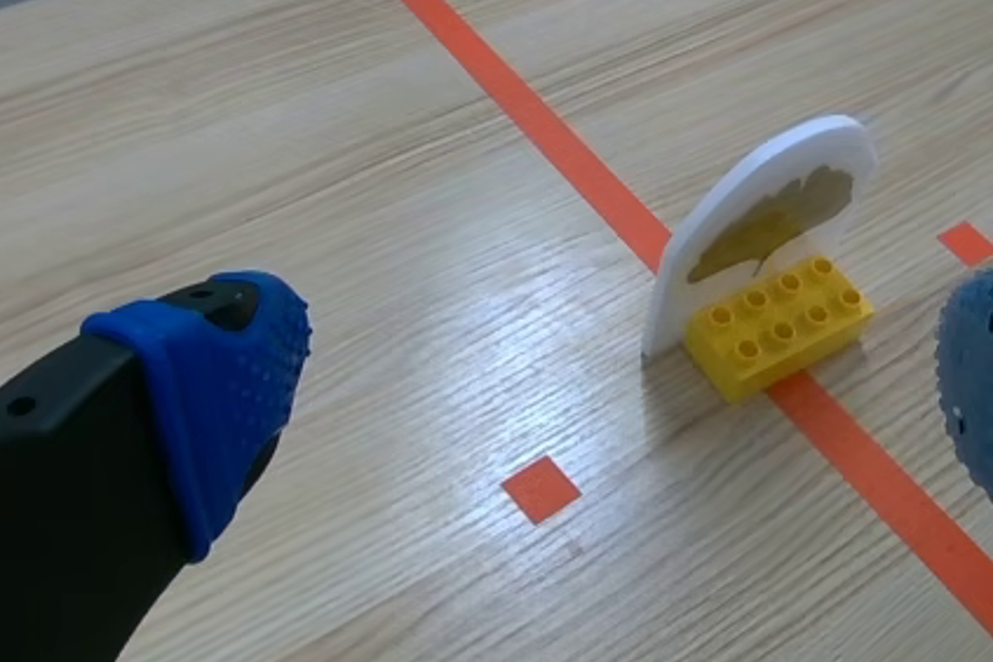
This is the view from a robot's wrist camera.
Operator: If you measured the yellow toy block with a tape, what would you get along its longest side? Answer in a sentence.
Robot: It's about 6.5 cm long.
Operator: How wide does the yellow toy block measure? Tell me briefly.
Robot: Maybe 3.5 cm.
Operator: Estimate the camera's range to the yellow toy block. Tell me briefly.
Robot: Depth: 33.8 cm.
